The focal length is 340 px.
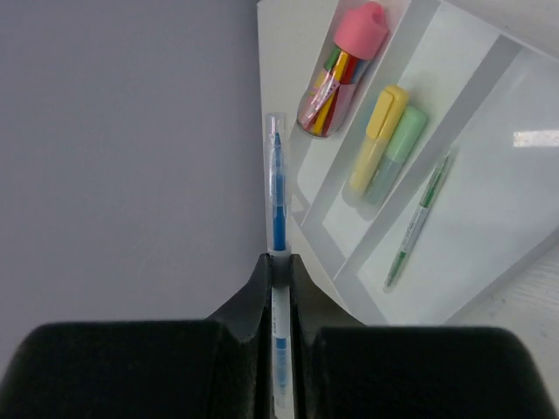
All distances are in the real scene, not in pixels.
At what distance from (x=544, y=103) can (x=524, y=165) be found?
0.130 feet

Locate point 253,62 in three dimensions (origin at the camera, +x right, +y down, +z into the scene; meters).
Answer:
(-0.055, -0.255, 0.571)

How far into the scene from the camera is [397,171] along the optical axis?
30.9cm

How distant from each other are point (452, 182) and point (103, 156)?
0.44 meters

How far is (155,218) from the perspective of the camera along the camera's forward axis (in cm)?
52.2

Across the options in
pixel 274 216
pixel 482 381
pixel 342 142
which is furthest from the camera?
pixel 342 142

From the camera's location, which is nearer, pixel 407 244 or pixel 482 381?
pixel 482 381

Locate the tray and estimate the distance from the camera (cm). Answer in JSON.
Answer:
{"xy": [489, 200], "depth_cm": 24.9}

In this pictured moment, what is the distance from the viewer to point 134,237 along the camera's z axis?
0.51 metres

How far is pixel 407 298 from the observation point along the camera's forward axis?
324 millimetres

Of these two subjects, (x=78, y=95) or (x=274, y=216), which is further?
(x=78, y=95)

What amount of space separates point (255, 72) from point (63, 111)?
0.29m

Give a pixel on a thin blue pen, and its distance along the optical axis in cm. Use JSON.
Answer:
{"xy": [276, 200], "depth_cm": 12.8}

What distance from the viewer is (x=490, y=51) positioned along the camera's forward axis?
8.34 inches

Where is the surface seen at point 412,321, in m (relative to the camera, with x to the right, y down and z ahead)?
(0.119, 0.100, 0.322)

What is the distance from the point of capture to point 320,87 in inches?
13.30

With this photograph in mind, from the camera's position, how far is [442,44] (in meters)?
0.27

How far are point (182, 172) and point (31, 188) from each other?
0.20 meters

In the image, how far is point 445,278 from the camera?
28.7 centimetres
